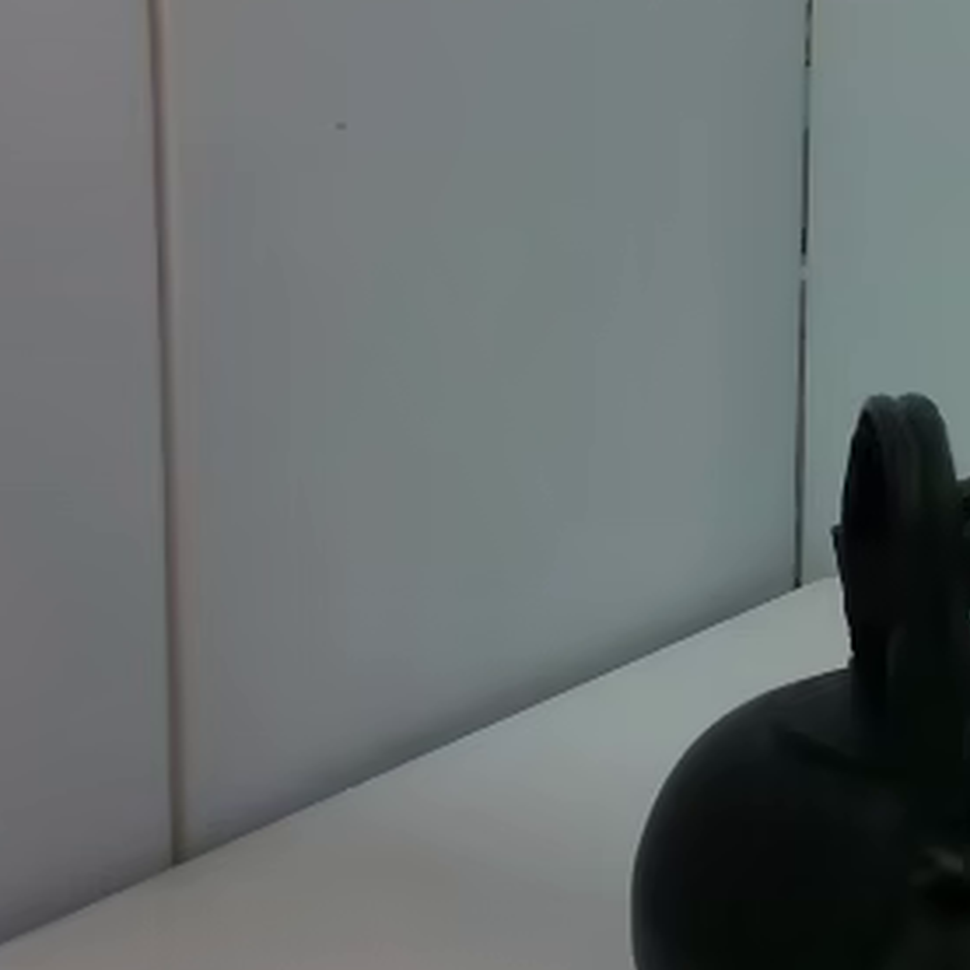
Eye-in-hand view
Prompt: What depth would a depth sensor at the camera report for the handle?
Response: 42.8 centimetres

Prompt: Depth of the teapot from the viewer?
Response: 41.0 centimetres

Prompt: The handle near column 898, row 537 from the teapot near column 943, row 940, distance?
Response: 7.9 centimetres

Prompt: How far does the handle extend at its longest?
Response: 7.5 centimetres

